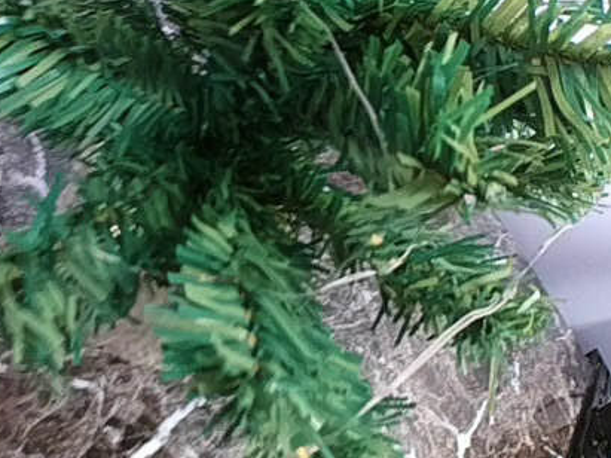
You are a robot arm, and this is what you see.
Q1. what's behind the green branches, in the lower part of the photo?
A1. a brownish grey surface with pale vein-like lines

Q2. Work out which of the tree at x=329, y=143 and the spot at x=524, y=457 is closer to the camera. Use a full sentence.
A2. Depth-wise, of the tree at x=329, y=143 and the spot at x=524, y=457, the nearer is the tree at x=329, y=143.

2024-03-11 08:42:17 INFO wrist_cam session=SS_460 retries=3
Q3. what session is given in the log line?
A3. SS_460

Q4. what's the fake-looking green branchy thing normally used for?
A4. decoration, often at christmas

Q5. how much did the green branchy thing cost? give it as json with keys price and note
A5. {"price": null, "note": "can't tell the price from a photo"}

